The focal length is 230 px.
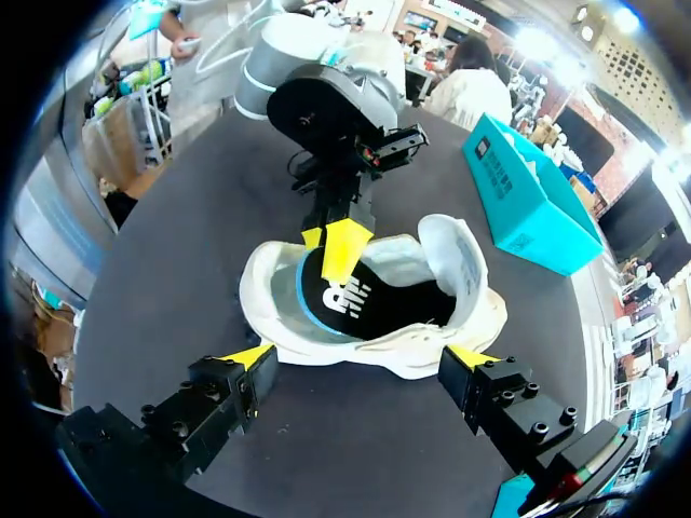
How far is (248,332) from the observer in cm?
20.9

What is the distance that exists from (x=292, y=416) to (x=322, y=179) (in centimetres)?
22.3

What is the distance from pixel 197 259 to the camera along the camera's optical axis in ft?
0.752

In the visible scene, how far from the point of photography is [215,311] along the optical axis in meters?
0.209

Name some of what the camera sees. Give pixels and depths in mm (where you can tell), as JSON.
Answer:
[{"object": "black insole", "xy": [348, 303], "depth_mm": 158}, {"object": "shoe", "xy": [459, 271]}]

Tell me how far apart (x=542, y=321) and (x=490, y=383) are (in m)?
0.392

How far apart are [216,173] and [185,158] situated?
113 mm

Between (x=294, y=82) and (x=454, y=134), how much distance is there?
0.672m

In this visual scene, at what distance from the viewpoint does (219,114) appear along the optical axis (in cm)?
54.6

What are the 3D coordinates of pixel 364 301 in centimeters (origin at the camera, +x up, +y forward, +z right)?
(-2.7, 16.9, 0.3)

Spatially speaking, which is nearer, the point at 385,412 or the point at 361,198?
the point at 361,198

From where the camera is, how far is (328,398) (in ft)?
0.646

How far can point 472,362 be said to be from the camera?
8.2 centimetres

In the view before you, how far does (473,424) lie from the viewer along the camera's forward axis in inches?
2.55

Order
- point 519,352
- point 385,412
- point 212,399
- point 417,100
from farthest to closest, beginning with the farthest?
1. point 417,100
2. point 519,352
3. point 385,412
4. point 212,399

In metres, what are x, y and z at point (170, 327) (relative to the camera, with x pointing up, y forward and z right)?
(-0.070, 0.182, -0.215)

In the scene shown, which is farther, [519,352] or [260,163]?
[260,163]

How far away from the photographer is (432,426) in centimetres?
20.0
